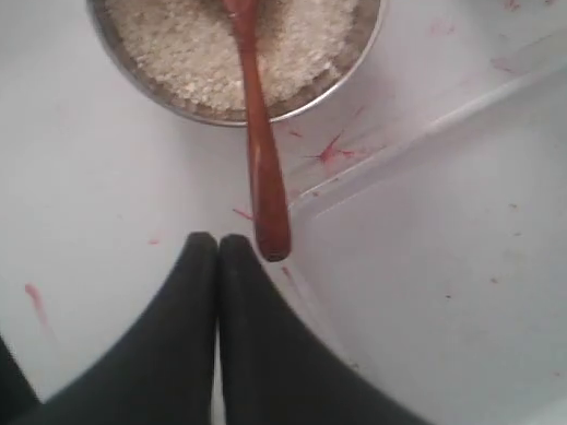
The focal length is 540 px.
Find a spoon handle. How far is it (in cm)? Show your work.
Location: (269, 204)
Opposite edges: (252, 47), (275, 260)
Size in the image = sqrt((275 - 252)^2 + (260 - 47)^2) = 214 px
True size ≈ 9.4 cm
Distance = focal length * true size / size in the image = 540 * 9.4 / 214 = 23.7 cm
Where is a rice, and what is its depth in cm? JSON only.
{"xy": [167, 13], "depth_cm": 26.1}
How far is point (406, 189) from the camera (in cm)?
31.2
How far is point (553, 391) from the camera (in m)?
0.310
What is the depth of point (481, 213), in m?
0.311
